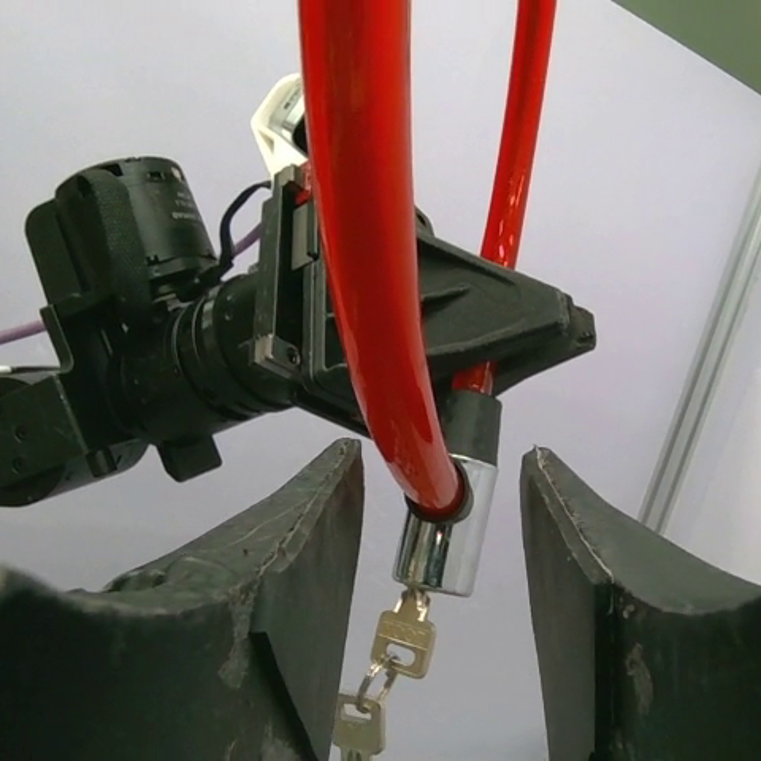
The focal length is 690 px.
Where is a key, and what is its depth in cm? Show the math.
Position in the image: (406, 630)
Edges: (376, 627), (434, 638)
Apparent size = √((434 - 376)² + (638 - 627)²) = 59 px
True size ≈ 1.7 cm
Depth = focal length · true size / apparent size = 690 · 1.7 / 59 = 19.9 cm
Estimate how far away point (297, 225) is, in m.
0.256
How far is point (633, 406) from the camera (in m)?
0.887
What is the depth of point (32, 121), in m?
0.568
